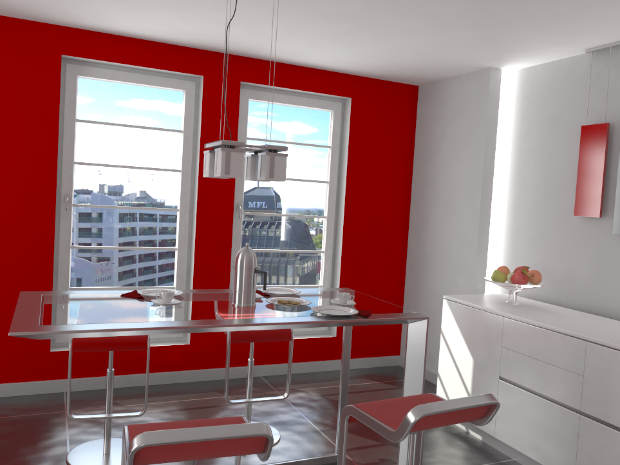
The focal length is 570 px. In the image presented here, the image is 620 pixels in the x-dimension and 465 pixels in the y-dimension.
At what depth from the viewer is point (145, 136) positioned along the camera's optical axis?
439cm

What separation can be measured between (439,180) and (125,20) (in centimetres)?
276

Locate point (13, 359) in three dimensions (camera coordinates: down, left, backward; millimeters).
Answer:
(890, 2073, -4029)

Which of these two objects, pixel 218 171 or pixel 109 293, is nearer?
pixel 218 171

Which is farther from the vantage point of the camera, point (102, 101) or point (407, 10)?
point (102, 101)

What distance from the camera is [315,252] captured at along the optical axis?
5.06 metres

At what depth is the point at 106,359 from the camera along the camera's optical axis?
4.28 meters

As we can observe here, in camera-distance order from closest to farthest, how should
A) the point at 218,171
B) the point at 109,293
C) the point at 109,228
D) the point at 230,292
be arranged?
the point at 218,171 → the point at 109,293 → the point at 230,292 → the point at 109,228

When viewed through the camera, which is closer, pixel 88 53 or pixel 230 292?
pixel 230 292

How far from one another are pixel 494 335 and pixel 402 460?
1213 mm

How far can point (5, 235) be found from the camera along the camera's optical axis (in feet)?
12.9

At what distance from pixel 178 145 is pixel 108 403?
6.86 feet

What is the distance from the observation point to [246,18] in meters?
3.56

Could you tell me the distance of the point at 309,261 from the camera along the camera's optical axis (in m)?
5.04

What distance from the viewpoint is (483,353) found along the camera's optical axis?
366 centimetres

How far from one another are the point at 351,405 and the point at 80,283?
2.85 meters

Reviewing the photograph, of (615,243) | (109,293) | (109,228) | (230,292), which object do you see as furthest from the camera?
(109,228)

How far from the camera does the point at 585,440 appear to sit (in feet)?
9.69

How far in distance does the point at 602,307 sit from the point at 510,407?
91 centimetres

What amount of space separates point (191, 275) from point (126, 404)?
3.52 ft

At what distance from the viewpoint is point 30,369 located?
4079mm

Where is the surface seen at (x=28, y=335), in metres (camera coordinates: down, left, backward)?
(0.35, 0.95, -1.95)

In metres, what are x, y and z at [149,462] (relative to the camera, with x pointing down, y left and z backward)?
(0.64, 0.45, -1.60)
